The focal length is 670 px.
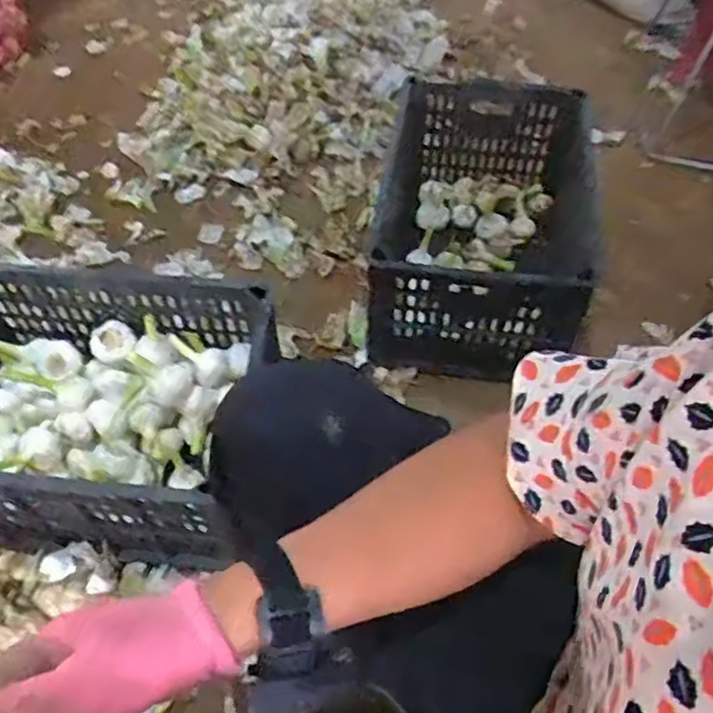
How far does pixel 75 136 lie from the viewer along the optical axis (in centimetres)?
133.4

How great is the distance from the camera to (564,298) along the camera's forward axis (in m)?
0.880

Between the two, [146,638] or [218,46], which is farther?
[218,46]

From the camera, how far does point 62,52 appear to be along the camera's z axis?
147.1cm

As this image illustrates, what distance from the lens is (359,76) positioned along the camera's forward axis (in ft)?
4.572

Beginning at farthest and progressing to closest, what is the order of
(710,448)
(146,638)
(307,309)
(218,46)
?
1. (218,46)
2. (307,309)
3. (146,638)
4. (710,448)

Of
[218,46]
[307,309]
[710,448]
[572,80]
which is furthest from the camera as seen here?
[572,80]

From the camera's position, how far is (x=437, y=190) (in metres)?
1.176

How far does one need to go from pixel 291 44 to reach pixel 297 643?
1.254m

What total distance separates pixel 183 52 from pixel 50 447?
1.009 m

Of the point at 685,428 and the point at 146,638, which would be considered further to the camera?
the point at 146,638

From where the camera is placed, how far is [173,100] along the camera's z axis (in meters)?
1.371

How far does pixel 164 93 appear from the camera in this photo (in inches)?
55.17

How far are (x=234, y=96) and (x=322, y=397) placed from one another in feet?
3.372

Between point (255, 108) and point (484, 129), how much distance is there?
0.458 metres

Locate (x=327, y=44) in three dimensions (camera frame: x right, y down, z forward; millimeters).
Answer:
(-58, -623, 1350)

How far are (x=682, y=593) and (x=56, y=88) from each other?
1567 millimetres

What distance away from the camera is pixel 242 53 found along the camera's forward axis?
54.68 inches

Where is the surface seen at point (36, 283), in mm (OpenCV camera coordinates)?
(-416, -94, 867)

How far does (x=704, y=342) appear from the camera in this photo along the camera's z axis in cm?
28.1

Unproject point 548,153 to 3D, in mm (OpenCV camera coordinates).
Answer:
(343, -364, 1210)

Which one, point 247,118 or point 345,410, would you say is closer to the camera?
point 345,410

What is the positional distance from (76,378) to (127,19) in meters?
1.082
